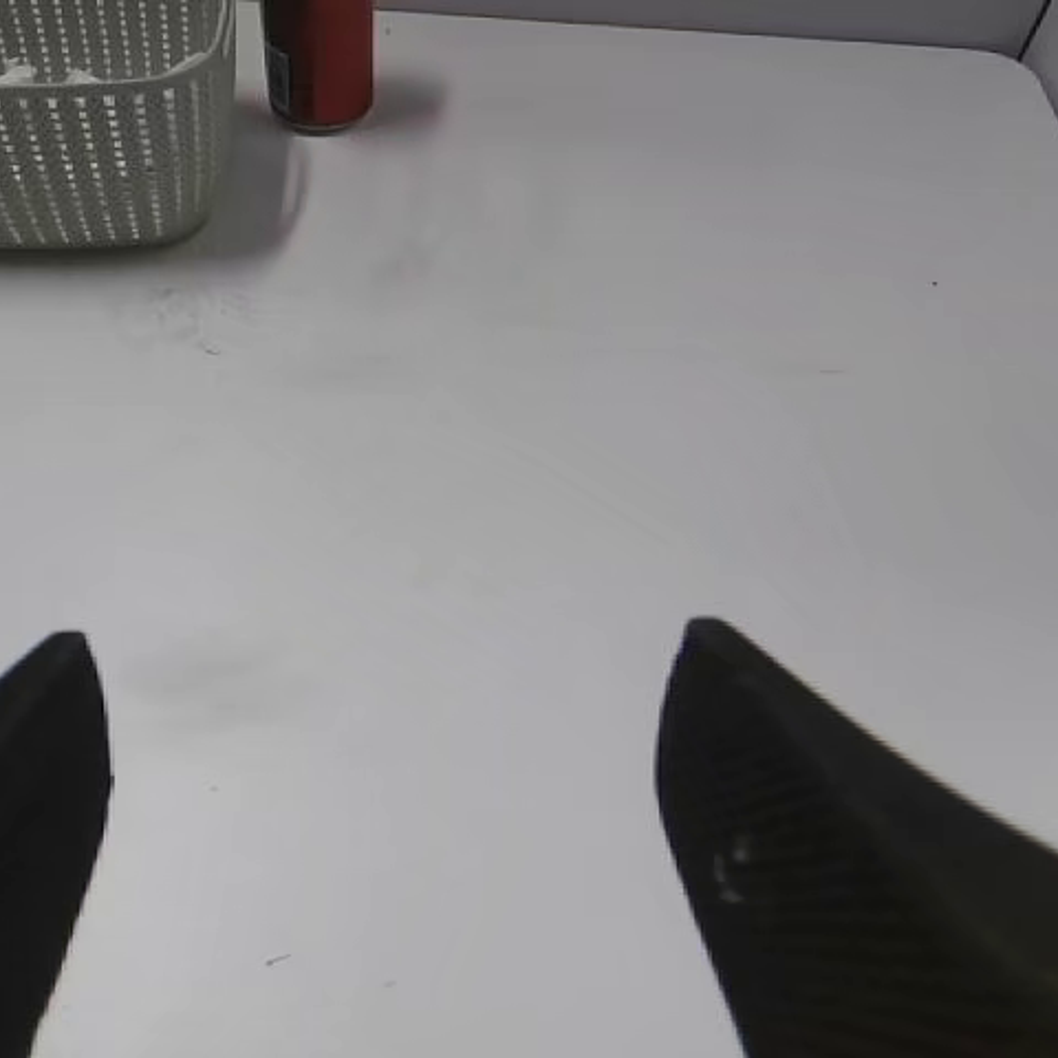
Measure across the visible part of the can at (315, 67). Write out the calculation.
Actual span: about 5.3 cm
Endpoints: (267, 67), (373, 67)
Span in the image = 373 - 267 = 106 px
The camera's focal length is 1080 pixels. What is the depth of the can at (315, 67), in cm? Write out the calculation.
Depth = focal length * actual span / span in the image = 1080 * 5.3 / 106 = 54.0 cm
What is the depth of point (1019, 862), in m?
0.076
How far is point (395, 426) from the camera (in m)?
0.428
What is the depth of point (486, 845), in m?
0.318
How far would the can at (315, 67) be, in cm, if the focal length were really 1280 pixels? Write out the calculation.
Depth = focal length * actual span / span in the image = 1280 * 5.3 / 106 = 64.0 cm
